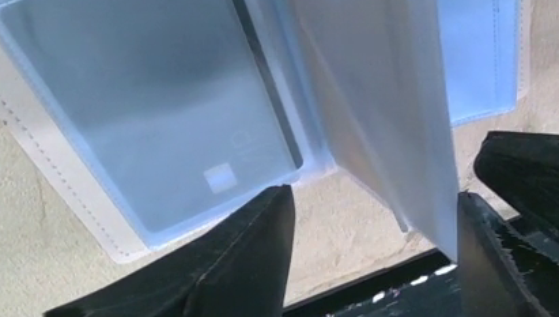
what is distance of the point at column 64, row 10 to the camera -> 0.159 m
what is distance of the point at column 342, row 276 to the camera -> 0.261 m
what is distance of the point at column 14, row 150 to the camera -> 0.183 m
